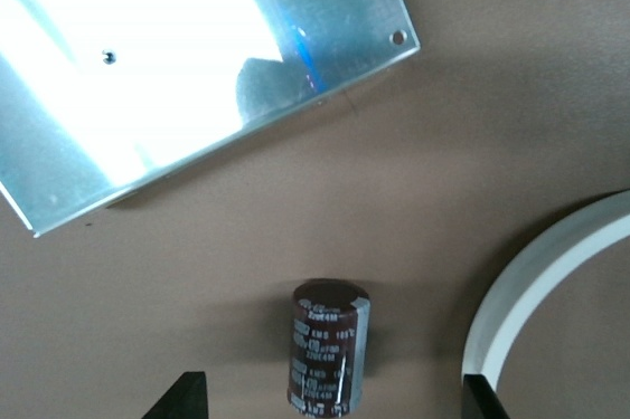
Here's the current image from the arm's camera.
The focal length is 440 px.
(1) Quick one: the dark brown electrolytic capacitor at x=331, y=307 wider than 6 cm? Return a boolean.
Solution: False
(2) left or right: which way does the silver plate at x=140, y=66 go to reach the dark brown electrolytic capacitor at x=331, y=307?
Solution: Right.
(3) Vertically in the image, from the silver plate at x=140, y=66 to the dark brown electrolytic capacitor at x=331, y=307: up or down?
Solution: Down.
